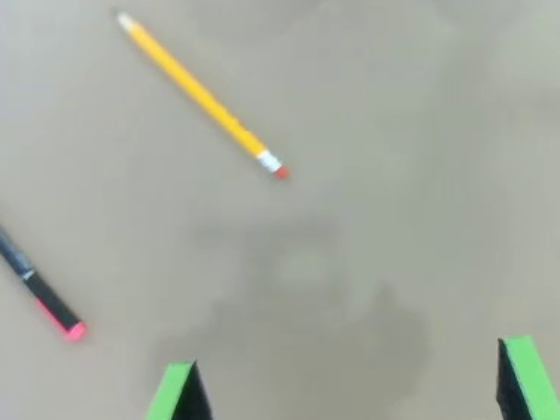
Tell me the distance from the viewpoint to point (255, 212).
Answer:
About 12.6 in
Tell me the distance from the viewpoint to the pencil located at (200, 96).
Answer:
About 12.7 in
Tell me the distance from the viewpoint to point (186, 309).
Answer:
About 12.3 in
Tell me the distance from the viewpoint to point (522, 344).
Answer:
About 4.9 in
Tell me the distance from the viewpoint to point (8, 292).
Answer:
About 12.3 in
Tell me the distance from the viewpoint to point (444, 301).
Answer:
About 12.3 in
